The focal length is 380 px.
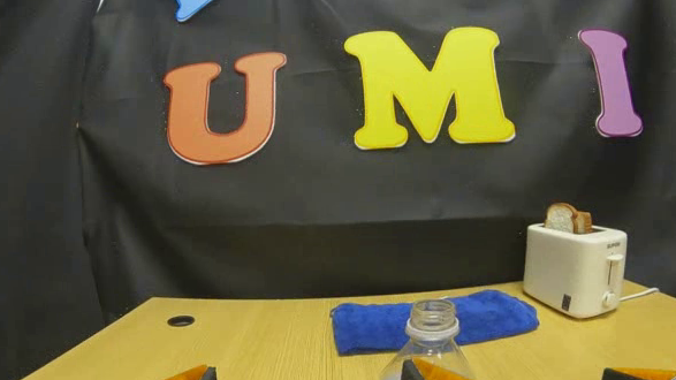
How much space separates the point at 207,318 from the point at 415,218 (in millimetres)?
443

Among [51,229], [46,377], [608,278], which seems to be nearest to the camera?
[46,377]

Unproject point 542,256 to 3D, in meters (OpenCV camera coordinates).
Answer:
(0.387, 0.132, 0.597)

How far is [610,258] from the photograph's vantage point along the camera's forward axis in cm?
46.3

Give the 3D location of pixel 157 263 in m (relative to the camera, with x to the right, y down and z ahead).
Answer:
(-0.412, 0.187, 0.744)

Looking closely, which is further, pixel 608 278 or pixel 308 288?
pixel 308 288

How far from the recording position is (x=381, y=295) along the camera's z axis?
0.71m

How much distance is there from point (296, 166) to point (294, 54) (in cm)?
27.8

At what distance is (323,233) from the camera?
2.309 ft

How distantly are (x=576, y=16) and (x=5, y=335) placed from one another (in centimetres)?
151.6

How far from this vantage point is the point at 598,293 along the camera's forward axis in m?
0.47

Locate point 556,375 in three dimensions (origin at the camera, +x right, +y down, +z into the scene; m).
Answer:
(0.276, 0.247, 0.332)

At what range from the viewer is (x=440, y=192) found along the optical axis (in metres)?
0.69

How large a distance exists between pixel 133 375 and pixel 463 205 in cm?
64.6

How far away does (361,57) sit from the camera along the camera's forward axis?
701mm

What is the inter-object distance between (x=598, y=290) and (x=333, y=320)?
45.4cm

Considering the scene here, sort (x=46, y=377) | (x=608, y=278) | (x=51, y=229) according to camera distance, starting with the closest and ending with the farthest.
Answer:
1. (x=46, y=377)
2. (x=608, y=278)
3. (x=51, y=229)

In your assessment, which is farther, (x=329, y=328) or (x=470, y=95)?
(x=470, y=95)

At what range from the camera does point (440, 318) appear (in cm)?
16.6

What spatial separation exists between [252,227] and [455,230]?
40.3 cm

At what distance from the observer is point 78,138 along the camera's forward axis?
719 mm

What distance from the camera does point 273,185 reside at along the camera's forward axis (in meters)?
0.71

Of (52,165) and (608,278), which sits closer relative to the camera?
(608,278)
